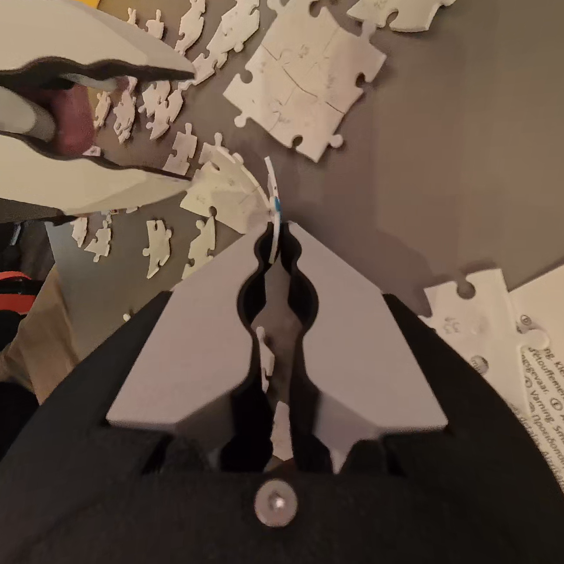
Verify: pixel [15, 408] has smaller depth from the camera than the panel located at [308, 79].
no
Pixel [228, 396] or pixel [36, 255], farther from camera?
pixel [36, 255]
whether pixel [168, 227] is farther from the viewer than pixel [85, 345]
no
